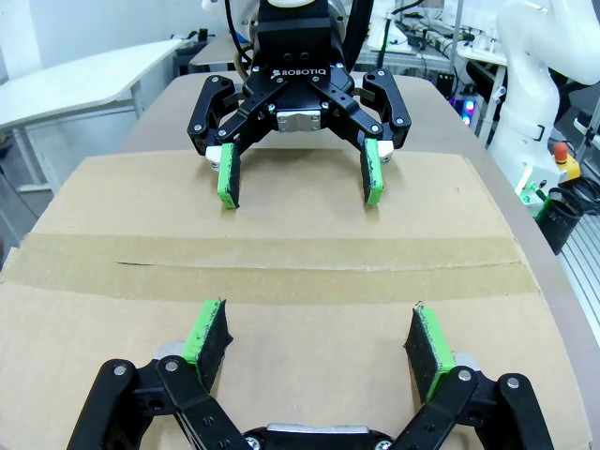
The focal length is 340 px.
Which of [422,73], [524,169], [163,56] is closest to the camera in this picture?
[524,169]

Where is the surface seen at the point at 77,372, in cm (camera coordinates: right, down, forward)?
(-10.5, 6.7, 12.6)

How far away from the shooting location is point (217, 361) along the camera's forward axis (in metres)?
0.124

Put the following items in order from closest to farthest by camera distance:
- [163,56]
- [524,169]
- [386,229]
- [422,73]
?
[386,229] → [524,169] → [163,56] → [422,73]

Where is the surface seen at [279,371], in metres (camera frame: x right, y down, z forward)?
(-0.009, 0.059, 0.135)

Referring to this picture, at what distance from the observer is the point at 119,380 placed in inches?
3.23

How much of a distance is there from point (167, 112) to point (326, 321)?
1.813 feet

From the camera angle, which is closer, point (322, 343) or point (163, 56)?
point (322, 343)

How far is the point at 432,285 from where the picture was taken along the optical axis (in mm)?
172

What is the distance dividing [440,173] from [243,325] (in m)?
0.186

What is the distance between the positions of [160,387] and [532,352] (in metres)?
0.163

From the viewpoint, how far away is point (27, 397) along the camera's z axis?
0.110 metres

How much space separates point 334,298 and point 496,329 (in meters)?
0.085

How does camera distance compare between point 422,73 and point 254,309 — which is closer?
point 254,309

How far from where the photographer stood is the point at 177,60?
2451mm

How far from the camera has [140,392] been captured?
8.4 centimetres

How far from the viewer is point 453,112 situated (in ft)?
1.878

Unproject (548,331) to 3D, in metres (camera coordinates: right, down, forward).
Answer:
(0.130, 0.053, 0.140)

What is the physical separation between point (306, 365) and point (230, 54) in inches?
61.03

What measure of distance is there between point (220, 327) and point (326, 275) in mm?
68

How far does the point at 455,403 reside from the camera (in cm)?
7.5

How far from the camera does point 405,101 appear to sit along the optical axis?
1.957ft

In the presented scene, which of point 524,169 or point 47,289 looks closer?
point 47,289
